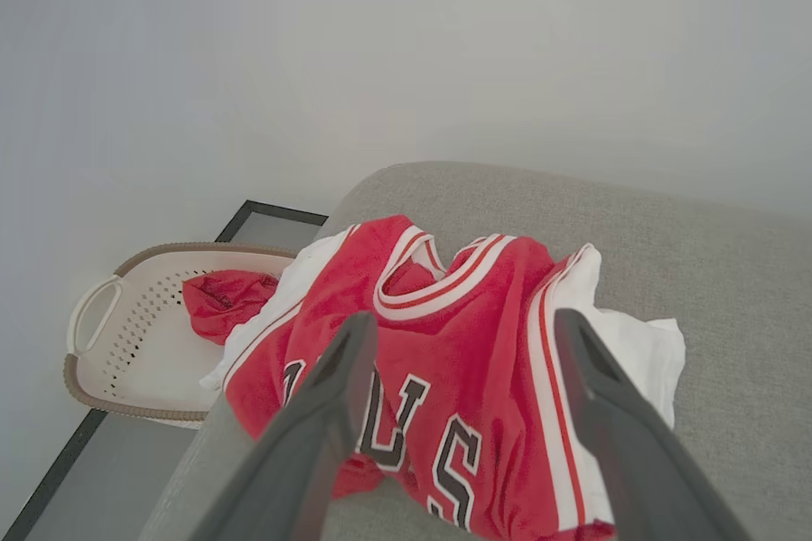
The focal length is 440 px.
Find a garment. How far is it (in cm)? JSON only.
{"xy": [468, 432], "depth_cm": 20.5}
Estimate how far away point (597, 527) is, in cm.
20.4
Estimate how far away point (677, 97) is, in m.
0.437
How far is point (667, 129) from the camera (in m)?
0.469
